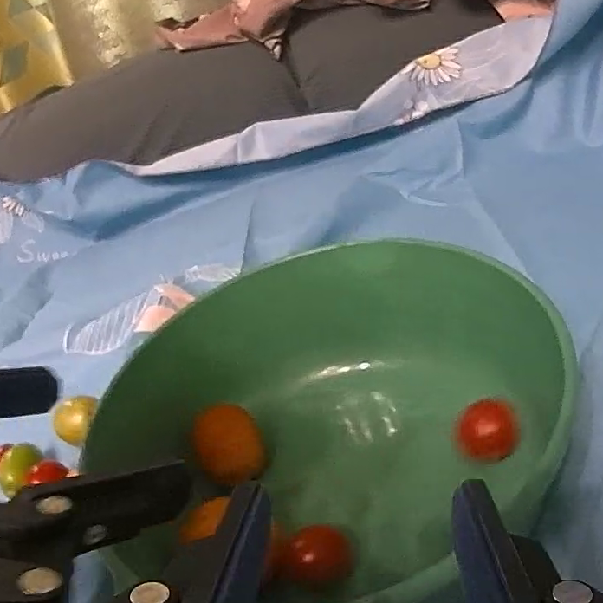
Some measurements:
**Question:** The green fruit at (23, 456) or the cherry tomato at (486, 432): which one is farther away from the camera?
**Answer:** the green fruit

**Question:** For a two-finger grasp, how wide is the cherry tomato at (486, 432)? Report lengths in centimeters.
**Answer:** about 2.9 centimeters

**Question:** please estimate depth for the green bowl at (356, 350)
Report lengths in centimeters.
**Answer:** about 29.9 centimeters

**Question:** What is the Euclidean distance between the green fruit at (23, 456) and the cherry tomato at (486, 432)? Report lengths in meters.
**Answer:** about 0.280 meters

